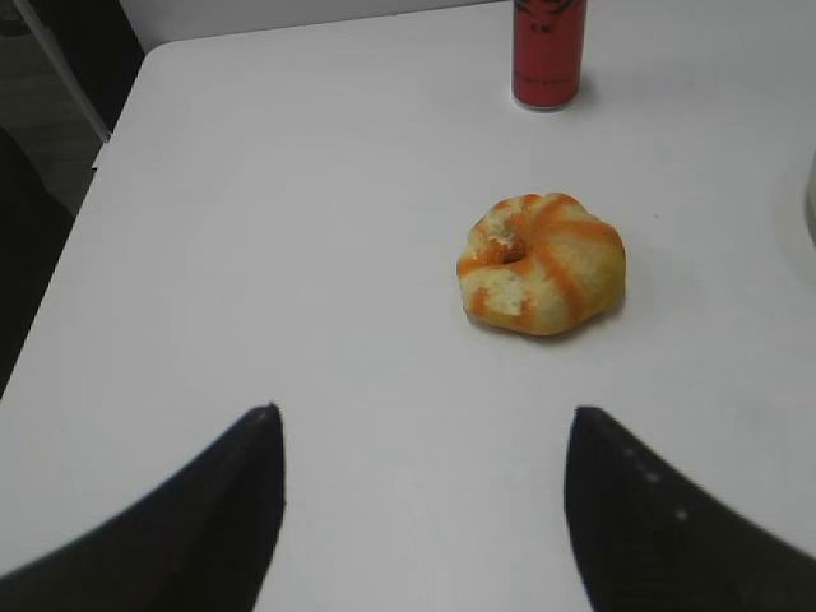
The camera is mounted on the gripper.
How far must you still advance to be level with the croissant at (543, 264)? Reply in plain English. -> About 0.219 metres along the axis.
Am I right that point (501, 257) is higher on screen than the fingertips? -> Yes.
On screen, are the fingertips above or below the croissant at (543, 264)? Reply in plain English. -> In the photo, the fingertips are below the croissant at (543, 264).
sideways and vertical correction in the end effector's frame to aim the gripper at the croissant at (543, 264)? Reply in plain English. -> Move the gripper 0.069 metres right and 0.038 metres down.
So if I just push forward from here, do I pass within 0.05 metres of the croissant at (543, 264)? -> no
